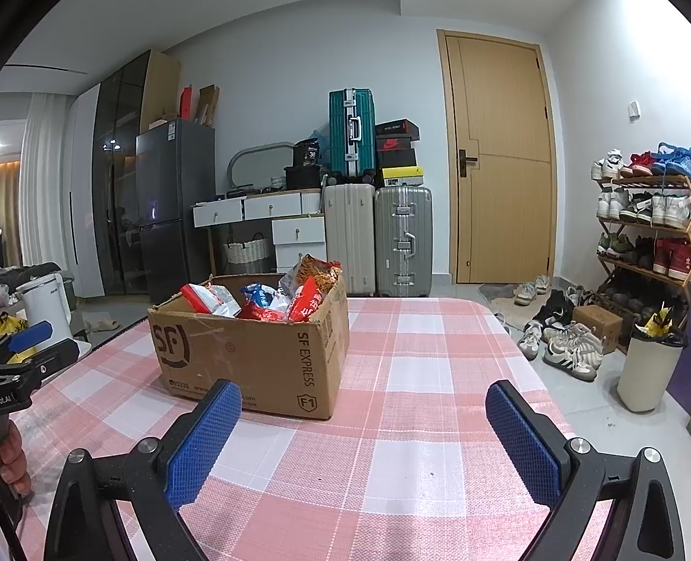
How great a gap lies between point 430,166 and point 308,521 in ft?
8.14

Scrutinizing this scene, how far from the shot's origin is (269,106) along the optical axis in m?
2.28

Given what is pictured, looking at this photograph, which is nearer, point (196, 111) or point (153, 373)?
point (153, 373)

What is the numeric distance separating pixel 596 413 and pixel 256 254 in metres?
2.28

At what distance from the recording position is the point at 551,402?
0.25 meters

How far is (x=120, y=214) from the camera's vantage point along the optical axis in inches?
90.60

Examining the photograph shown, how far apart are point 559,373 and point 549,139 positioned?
215.0 cm

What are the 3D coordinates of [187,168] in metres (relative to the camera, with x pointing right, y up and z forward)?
(-1.318, 0.942, 2.114)

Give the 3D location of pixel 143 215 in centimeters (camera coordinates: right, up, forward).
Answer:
(-183.4, 61.9, 220.2)

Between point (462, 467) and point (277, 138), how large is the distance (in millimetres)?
2643

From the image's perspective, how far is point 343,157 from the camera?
1.95 metres

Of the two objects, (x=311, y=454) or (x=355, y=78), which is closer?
(x=311, y=454)

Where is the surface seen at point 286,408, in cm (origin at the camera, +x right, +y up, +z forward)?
(-6.0, -12.7, 27.5)

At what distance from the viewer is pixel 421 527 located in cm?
14.5

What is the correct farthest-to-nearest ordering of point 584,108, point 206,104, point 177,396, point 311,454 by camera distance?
1. point 206,104
2. point 584,108
3. point 177,396
4. point 311,454

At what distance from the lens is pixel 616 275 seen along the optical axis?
4.496 feet

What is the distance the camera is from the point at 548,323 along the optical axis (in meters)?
1.38

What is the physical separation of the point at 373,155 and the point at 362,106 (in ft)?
1.27

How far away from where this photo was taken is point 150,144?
2.01 metres

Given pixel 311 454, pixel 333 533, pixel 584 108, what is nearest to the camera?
pixel 333 533

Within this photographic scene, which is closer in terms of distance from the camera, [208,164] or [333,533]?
[333,533]

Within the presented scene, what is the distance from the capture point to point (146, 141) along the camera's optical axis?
201.2 centimetres

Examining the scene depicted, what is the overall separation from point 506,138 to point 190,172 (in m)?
2.68
